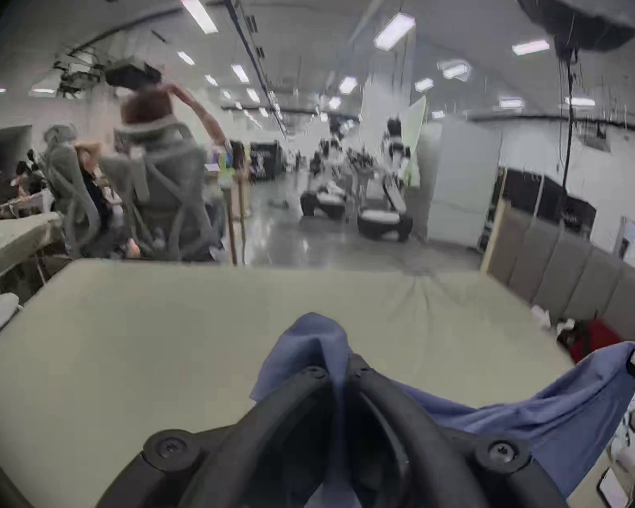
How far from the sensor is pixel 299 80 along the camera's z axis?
561.4 cm

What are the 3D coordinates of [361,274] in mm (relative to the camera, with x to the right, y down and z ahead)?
(177, 82, 915)

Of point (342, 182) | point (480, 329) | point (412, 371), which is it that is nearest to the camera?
point (412, 371)

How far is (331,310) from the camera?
0.667 m

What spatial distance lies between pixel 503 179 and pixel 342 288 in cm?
453.8

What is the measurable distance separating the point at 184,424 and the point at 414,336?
0.578 meters

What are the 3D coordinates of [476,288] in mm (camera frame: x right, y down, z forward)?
(705, 152, 865)

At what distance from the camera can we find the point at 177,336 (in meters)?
0.483

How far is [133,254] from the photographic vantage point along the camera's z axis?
0.988 m

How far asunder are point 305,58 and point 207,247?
692.2 cm

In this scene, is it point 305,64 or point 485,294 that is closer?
point 485,294

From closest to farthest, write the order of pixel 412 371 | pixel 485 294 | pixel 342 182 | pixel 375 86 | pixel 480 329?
pixel 412 371 → pixel 480 329 → pixel 485 294 → pixel 342 182 → pixel 375 86

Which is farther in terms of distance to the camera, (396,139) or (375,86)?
(375,86)

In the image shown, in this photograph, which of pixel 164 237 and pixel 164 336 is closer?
pixel 164 336

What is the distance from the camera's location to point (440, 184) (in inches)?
105.91

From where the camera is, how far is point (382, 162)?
263.4cm

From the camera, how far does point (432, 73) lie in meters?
4.936

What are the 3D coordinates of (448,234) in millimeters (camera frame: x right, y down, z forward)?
(1837, -279, 2919)

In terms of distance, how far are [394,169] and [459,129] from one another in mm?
1127

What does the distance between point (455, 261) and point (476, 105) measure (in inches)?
250.48

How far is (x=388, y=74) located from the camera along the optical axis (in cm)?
454.1

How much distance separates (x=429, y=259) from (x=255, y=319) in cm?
266.4

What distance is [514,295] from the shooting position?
781mm
